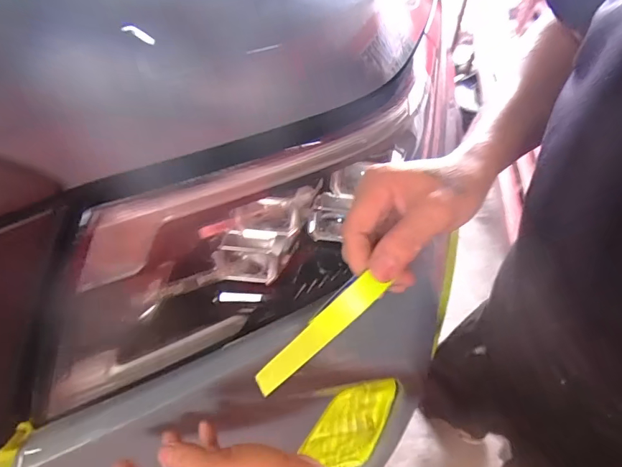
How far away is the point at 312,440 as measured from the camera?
0.525 metres

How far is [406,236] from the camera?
27.2 centimetres

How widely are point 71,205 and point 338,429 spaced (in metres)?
0.408

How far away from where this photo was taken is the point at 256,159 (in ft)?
1.100

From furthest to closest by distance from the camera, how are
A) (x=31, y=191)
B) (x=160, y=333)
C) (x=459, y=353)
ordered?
(x=459, y=353) > (x=160, y=333) > (x=31, y=191)

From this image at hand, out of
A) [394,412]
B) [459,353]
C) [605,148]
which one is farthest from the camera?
[459,353]

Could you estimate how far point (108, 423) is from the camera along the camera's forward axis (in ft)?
1.239

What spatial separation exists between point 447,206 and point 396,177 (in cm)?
4.0

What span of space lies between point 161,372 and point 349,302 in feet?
0.690

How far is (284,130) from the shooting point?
1.111ft

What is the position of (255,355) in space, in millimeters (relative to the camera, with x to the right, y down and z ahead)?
(-57, 125, 418)

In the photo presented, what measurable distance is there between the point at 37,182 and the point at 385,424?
0.476 m

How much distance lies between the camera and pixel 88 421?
0.375m

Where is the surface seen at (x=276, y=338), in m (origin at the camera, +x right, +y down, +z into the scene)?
(-0.036, 0.109, 0.422)

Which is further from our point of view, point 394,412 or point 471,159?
point 394,412

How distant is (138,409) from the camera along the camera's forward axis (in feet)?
1.270

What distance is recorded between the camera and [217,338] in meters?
0.391

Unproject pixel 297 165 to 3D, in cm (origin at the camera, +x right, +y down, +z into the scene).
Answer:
(-1.1, -5.8, 35.1)

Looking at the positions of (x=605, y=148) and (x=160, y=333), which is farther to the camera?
(x=160, y=333)

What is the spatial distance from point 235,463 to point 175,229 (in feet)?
0.576

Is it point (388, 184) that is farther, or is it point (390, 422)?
point (390, 422)

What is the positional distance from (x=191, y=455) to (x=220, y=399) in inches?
4.79

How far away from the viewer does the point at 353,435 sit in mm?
535
